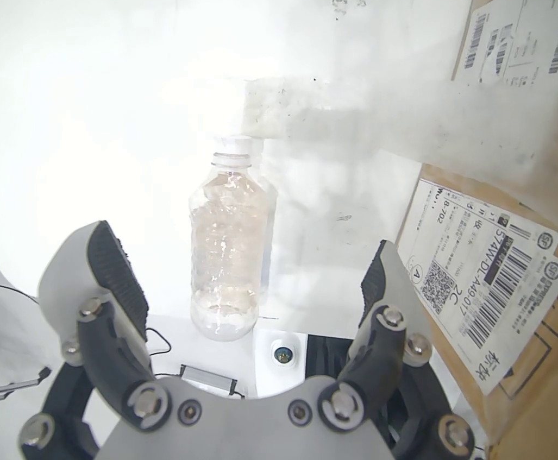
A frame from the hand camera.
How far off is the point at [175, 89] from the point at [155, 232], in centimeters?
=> 13.9 cm
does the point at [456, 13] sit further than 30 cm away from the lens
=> no
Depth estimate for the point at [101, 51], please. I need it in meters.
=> 0.192 m
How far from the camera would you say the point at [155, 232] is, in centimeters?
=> 26.0 cm
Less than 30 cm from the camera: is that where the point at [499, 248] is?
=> yes
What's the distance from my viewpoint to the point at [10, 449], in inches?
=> 58.8 in
